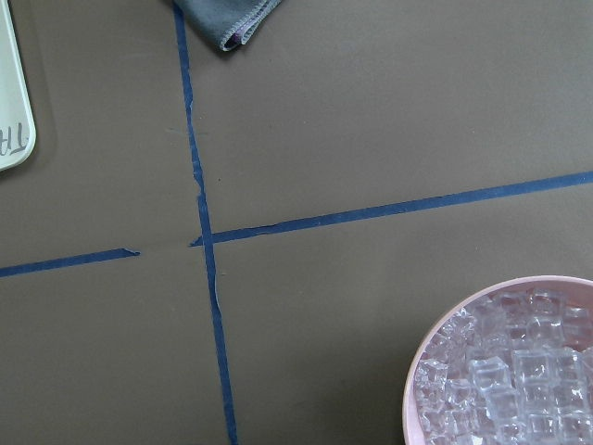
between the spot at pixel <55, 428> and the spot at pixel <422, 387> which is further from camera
spot at pixel <55, 428>

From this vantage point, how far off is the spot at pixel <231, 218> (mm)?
432

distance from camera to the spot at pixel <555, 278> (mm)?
294

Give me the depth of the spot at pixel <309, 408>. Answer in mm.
411

